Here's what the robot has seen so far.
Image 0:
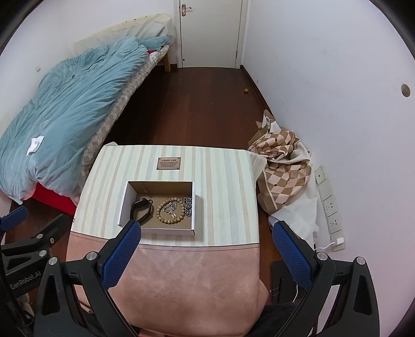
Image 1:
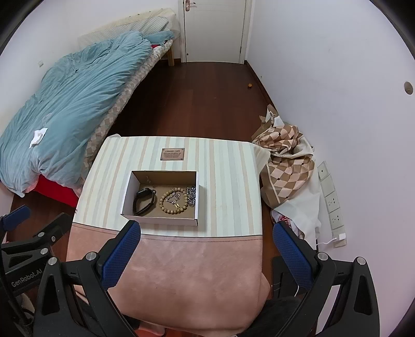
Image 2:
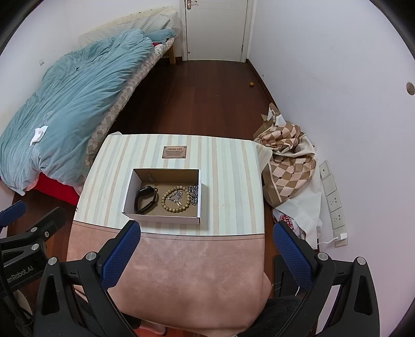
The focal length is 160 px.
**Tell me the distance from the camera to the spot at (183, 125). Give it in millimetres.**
1183

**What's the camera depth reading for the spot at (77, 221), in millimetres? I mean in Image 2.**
367

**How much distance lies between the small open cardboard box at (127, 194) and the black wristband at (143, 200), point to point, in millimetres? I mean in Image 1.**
66

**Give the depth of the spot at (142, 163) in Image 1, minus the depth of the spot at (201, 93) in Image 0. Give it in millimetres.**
-1057

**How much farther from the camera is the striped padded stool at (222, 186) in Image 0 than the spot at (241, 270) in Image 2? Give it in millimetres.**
131

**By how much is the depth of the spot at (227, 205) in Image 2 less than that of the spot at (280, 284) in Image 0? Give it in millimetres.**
216

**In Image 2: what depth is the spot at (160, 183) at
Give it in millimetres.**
438

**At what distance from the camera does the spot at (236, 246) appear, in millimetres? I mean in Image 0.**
373

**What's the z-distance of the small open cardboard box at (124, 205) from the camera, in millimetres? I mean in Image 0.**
354

